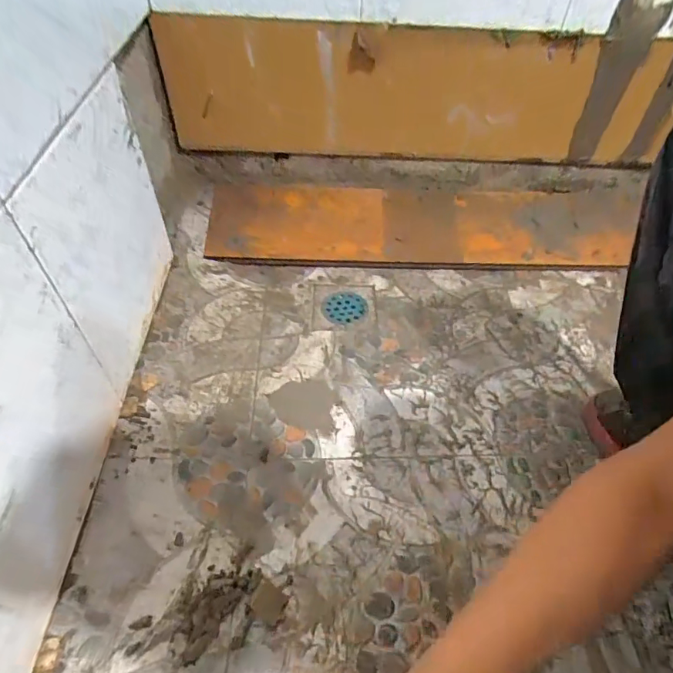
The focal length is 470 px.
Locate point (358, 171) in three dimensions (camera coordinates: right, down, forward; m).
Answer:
(0.041, -0.300, 0.869)

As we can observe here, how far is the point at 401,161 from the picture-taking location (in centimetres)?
85.4

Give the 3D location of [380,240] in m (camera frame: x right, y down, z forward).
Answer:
(0.079, -0.171, 0.842)

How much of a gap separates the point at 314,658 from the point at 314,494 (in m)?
0.167

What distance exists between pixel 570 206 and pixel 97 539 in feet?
3.045

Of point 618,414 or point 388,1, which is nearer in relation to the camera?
point 618,414

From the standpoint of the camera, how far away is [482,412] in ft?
2.065

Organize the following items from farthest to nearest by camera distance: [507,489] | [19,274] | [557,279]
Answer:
[557,279], [507,489], [19,274]

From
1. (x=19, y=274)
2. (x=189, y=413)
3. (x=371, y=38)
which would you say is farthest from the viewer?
(x=371, y=38)

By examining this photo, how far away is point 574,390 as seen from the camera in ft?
2.141

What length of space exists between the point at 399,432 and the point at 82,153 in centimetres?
48.3

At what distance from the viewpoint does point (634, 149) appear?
843mm

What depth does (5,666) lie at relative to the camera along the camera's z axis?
1.252 ft

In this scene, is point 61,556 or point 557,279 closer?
point 61,556

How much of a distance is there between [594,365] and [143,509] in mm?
641

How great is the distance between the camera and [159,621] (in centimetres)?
45.3

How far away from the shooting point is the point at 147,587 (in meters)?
0.475

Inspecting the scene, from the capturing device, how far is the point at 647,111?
787mm

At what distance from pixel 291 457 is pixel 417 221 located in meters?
0.499

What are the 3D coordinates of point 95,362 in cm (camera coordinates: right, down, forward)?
(-27.1, 3.0, 53.5)

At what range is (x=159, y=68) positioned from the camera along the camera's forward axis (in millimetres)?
785

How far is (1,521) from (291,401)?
1.111 feet
